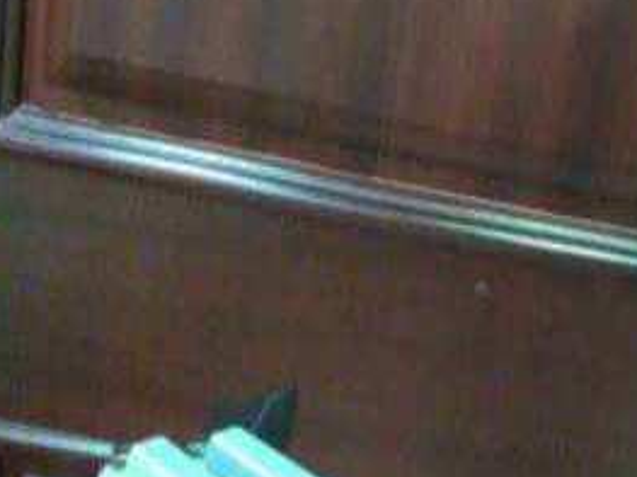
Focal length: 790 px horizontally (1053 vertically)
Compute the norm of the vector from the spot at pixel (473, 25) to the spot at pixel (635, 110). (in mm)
99
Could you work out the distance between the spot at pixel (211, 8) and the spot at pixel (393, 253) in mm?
145
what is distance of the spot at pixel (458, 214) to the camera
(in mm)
444
